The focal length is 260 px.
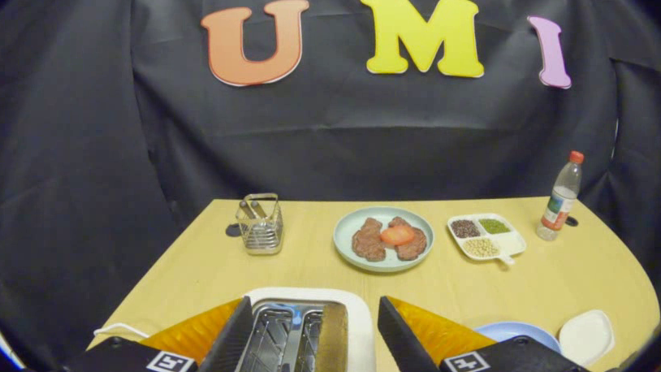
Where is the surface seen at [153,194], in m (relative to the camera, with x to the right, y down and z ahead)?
(-0.564, 0.030, 0.698)

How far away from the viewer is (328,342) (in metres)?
0.14

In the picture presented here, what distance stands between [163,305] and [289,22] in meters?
0.82

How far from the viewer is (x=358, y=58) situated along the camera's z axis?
63.4 cm

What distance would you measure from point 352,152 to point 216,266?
49.9 centimetres

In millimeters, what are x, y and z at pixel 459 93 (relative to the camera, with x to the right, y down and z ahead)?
(376, -308, 651)

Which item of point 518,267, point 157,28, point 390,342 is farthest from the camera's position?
point 157,28

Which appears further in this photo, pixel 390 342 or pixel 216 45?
pixel 216 45

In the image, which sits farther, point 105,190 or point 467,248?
point 105,190

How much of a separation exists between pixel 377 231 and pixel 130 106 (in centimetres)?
79.2

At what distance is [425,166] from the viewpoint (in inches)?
29.40

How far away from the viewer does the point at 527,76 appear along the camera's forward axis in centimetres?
58.0

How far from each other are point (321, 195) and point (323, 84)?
1.227 ft

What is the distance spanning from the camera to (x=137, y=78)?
1.876ft

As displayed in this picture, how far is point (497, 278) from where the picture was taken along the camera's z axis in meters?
0.38

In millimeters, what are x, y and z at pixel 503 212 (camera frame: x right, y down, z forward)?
(466, 80, 590)

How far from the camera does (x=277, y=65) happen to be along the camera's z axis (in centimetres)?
63.9

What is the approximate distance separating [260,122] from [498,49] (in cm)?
78.2

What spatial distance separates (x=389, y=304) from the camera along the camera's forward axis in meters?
0.13

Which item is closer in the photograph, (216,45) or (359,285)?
(359,285)

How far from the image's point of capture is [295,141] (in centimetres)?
72.9

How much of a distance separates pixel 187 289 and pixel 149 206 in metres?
0.46

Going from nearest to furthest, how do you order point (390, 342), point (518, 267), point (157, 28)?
point (390, 342), point (518, 267), point (157, 28)
